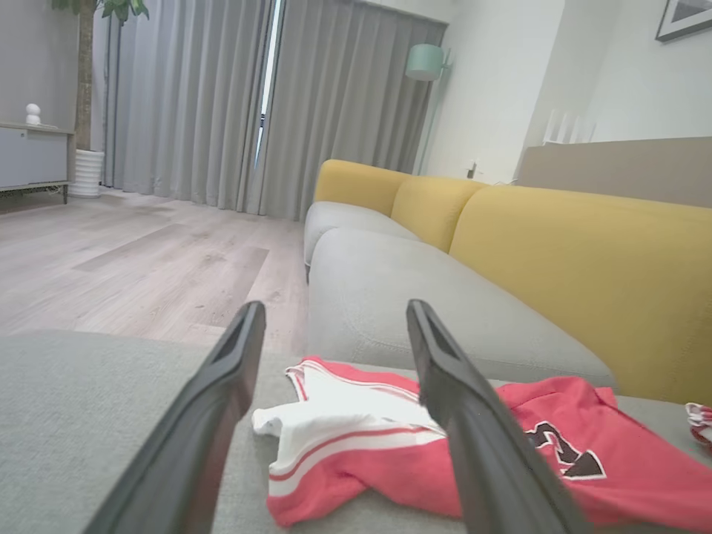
Q1. distance camera pixel (75, 299)
Report lengths in feet. A rough figure will do.
A1. ~4 ft.

Q2. distance camera pixel (334, 64)
Report lengths in feet. A rough figure will do.
A2. ~11 ft.

Q3. Which is closer to where the photo was taken from, pixel (128, 274) or the jersey near (391, 459)?
A3. The jersey near (391, 459).

Q4. Please verify whether the lens is less than 2.7 ft from pixel (569, 426). Answer yes or no.
A4. Yes.

Q5. Which is farther away in this picture, pixel (592, 77) or pixel (354, 94)?
A5. Pixel (354, 94).

Q6. Please give distance of pixel (24, 246) from pixel (569, 426). Report lengths in feet. A rough figure will do.
A6. ~7 ft.

Q7. What is the distance between the camera and pixel (24, 246)? Report lengths in feet. A rough figure will do.
A7. ~5 ft.

